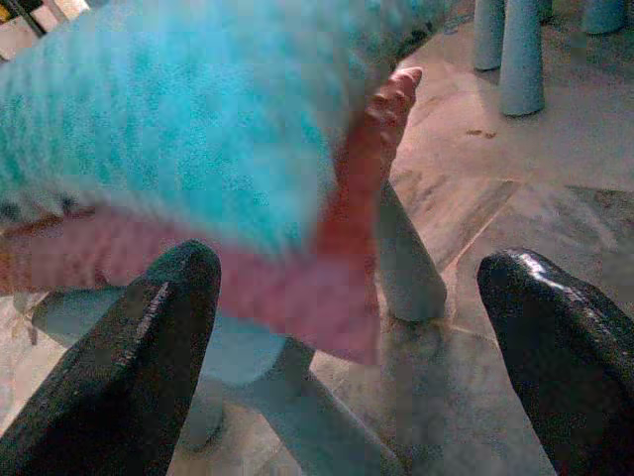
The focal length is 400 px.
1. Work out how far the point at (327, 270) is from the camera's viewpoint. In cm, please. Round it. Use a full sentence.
The depth of the point at (327, 270) is 21cm.
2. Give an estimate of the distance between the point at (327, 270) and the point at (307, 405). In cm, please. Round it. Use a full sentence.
The point at (307, 405) lies at a distance from the point at (327, 270) of about 13cm.
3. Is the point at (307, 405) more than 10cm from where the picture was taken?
Yes
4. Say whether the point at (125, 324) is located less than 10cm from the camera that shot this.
Yes
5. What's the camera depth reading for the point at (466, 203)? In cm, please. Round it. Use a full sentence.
The distance between the camera and the point at (466, 203) comes out to 75cm.
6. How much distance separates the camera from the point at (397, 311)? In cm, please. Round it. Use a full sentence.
Relative to the camera, the point at (397, 311) sits at a depth of 61cm.
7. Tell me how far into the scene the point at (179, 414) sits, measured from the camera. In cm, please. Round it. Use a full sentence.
The distance between the camera and the point at (179, 414) comes out to 8cm.
